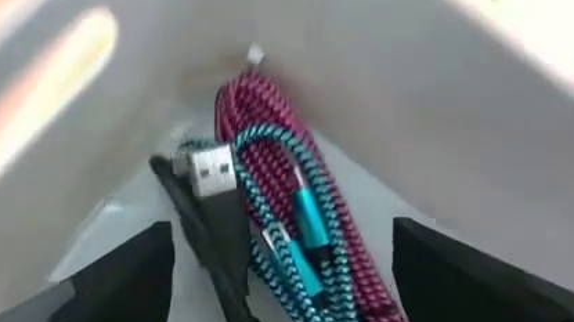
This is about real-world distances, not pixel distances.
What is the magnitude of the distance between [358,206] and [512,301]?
0.286ft

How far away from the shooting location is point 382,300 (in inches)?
5.24

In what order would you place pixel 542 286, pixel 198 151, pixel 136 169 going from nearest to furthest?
1. pixel 542 286
2. pixel 198 151
3. pixel 136 169

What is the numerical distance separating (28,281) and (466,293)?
123 mm

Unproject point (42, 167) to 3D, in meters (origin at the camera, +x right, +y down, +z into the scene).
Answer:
(-0.080, 0.002, 0.139)

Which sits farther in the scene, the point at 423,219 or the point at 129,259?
the point at 423,219

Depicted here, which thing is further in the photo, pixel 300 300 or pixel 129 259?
pixel 300 300

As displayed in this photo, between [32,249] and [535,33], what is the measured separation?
210mm

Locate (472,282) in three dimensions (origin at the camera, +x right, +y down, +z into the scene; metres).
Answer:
(0.031, 0.020, 0.078)

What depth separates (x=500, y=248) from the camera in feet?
0.490

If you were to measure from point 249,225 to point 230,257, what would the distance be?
1.3 centimetres

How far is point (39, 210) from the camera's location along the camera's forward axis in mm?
137

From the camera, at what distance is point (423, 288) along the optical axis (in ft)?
0.306

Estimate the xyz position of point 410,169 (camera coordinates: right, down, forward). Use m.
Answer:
(0.038, 0.003, 0.146)

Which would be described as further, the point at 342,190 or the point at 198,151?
the point at 342,190

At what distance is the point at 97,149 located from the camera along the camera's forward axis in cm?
14.5

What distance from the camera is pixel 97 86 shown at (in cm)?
14.9

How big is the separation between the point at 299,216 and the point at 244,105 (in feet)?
0.121

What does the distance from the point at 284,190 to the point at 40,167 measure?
0.264ft

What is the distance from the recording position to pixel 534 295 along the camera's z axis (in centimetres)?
7.1

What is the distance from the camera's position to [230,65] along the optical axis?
151 millimetres

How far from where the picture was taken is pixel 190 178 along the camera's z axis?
127 millimetres

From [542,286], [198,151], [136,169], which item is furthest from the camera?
[136,169]
